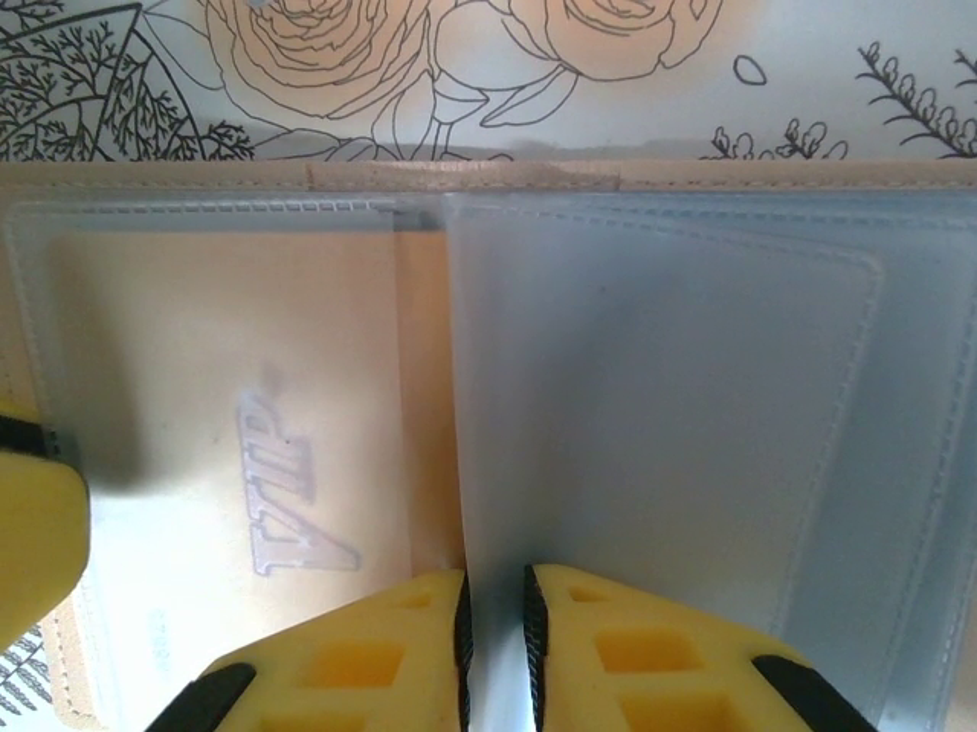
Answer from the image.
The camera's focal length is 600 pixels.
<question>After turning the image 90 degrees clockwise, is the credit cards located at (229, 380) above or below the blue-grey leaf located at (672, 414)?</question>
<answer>above</answer>
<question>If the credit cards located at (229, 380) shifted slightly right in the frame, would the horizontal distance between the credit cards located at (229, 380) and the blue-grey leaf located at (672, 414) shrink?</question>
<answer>yes</answer>
